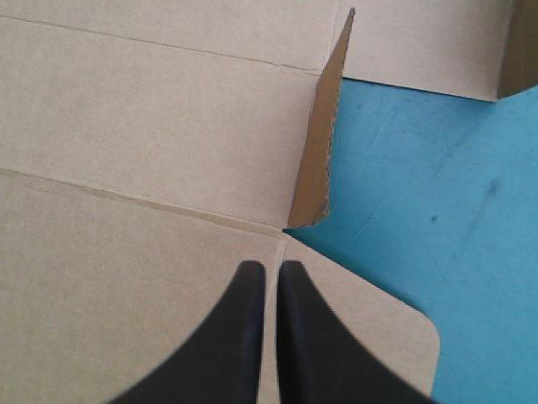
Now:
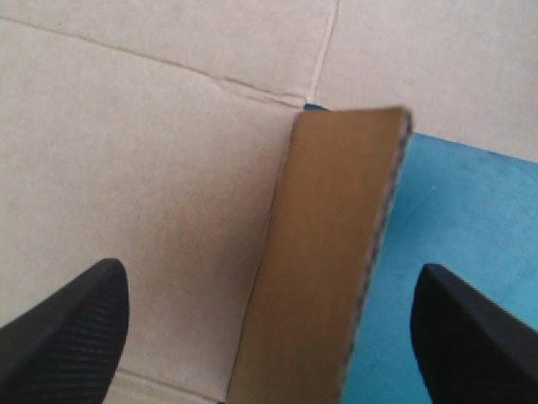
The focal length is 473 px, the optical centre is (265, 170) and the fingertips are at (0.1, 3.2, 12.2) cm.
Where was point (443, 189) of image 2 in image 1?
[398, 113]
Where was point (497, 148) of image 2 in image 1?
[422, 88]
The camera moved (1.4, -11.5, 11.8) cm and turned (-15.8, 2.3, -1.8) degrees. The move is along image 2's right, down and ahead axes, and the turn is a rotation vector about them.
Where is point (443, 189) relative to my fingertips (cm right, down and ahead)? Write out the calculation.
Same point in image 1: (398, 113)
Lens distortion: small
Corrected for the turn = (398, 113) rotated by (15.8, -2.3, 1.8) degrees = (391, -22)
Disparity in y = -22 − 189 = -211 px
Pixels from centre = -22 − 170 = -192 px
Depth = (focal length × move down − pixels from centre × move ahead) / disparity = (473 × (-11.5) − (-192) × 11.8) / (-211) = (-5439.5 − (-2265.6)) / (-211) = -3173.9 / (-211) = 15.0 cm
Right of the camera = (x − centre x) × depth / focal length = (443 − 265) × 15.0 / 473 = 5.6 cm
Down from the camera = (y − centre y) × depth / focal length = (189 − 170) × 15.0 / 473 = 0.6 cm
Offset = (right, down, depth) − fingertips = (5.6, 0.6, 15.0) − (0.1, 3.2, 12.2) = (5.5, -2.6, 2.8) cm
Is that point where the fingertips would close? no
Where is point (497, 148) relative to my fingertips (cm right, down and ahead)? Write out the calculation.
Same point in image 1: (422, 88)
Lens distortion: small
Corrected for the turn = (422, 88) rotated by (15.8, -2.3, 1.8) degrees = (419, -49)
Disparity in y = -49 − 148 = -197 px
Pixels from centre = -49 − 170 = -219 px
Depth = (focal length × move down − pixels from centre × move ahead) / disparity = (473 × (-11.5) − (-219) × 11.8) / (-197) = (-5439.5 − (-2584.2)) / (-197) = -2855.3 / (-197) = 14.5 cm
Right of the camera = (x − centre x) × depth / focal length = (497 − 265) × 14.5 / 473 = 7.1 cm
Down from the camera = (y − centre y) × depth / focal length = (148 − 170) × 14.5 / 473 = -0.7 cm
Offset = (right, down, depth) − fingertips = (7.1, -0.7, 14.5) − (0.1, 3.2, 12.2) = (7.0, -3.9, 2.3) cm
Is that point where the fingertips would close? no
